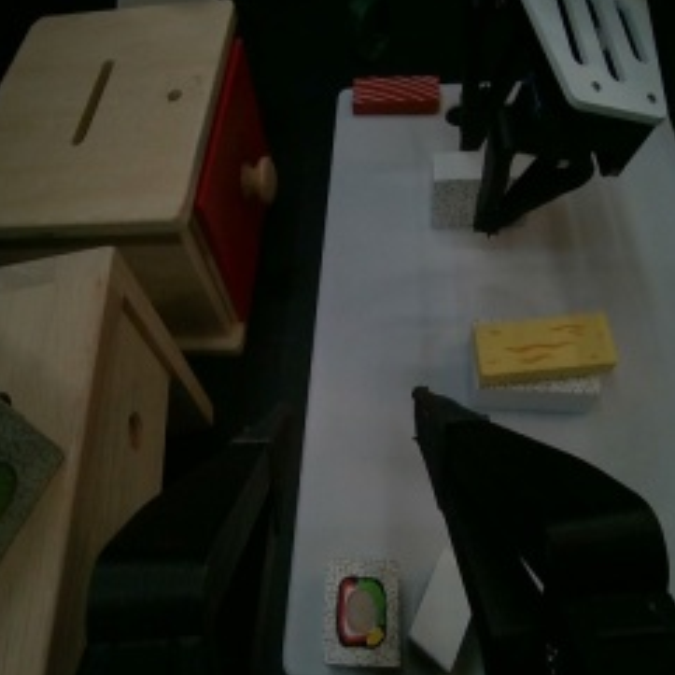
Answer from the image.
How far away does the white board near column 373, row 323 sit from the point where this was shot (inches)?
about 11.5in

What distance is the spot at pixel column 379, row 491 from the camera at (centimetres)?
about 25.1cm

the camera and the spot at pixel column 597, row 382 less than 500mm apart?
yes

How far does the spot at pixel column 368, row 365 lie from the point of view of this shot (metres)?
about 0.281m

